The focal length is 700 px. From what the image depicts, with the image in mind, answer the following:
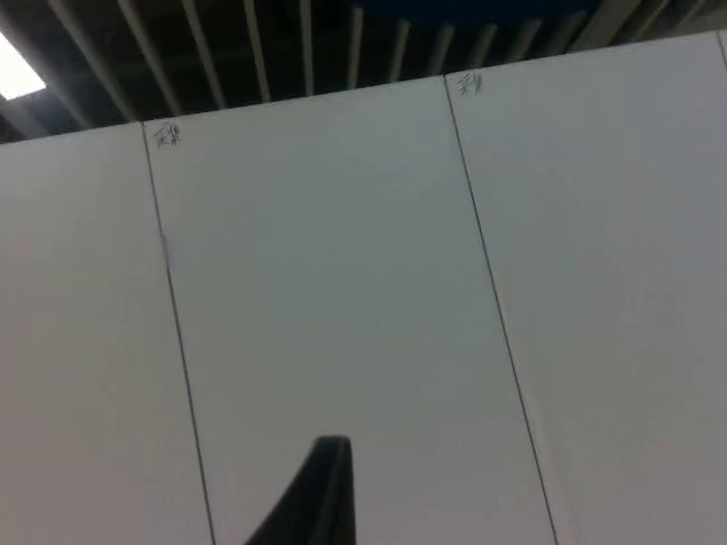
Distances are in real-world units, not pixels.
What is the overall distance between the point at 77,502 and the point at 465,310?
1.636 feet

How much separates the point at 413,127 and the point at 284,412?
15.71 inches

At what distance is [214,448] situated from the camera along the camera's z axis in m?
0.811

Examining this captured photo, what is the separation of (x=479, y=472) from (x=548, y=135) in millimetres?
443

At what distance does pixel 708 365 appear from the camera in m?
0.879

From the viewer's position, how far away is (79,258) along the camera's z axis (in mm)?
846

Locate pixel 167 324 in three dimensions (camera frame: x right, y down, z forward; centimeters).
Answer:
(-23.3, 6.2, 83.8)

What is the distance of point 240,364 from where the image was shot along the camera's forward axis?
83.7 centimetres

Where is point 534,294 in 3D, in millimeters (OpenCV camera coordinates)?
(215, 28, 882)

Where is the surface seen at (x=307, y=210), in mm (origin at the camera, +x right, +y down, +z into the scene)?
(-71, -79, 885)

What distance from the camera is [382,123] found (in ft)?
3.004

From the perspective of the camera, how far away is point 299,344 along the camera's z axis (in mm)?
849

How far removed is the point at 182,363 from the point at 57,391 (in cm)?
14.1

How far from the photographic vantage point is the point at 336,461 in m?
0.131

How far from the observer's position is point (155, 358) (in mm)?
829

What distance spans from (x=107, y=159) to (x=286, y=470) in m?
0.435

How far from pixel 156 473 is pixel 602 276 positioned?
591 mm

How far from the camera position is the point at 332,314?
861mm
